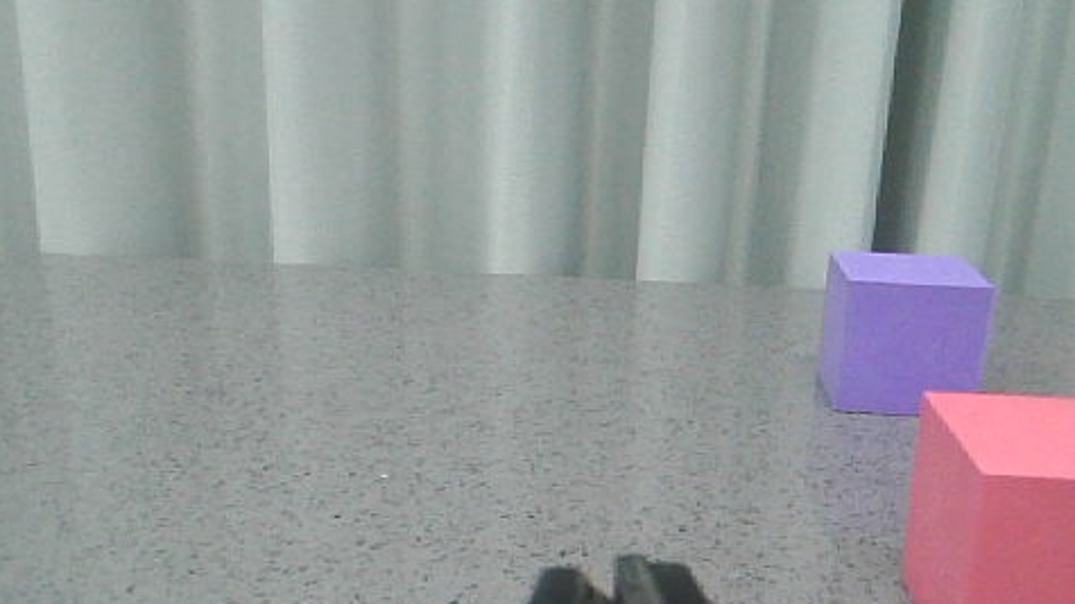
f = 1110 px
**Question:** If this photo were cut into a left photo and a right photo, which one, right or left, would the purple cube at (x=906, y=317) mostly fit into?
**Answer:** Right

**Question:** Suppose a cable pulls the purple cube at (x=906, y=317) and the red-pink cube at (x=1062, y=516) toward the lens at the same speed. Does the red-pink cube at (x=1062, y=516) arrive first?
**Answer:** Yes

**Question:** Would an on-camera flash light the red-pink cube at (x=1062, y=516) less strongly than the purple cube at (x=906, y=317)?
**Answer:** No

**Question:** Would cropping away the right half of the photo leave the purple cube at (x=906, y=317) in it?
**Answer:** No

